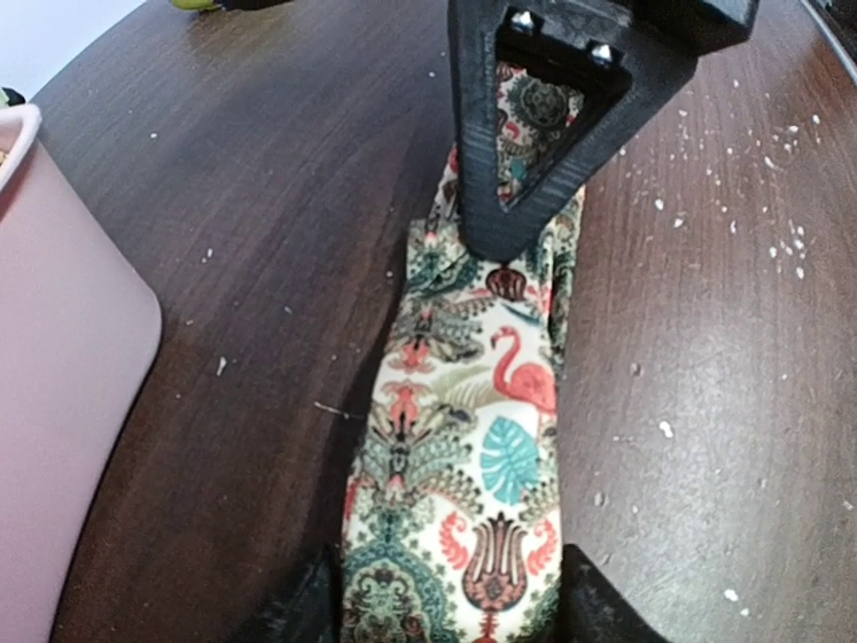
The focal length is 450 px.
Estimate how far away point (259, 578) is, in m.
0.100
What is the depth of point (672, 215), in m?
0.143
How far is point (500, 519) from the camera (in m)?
0.076
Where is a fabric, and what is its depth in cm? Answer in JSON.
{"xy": [453, 535], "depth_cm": 7.5}
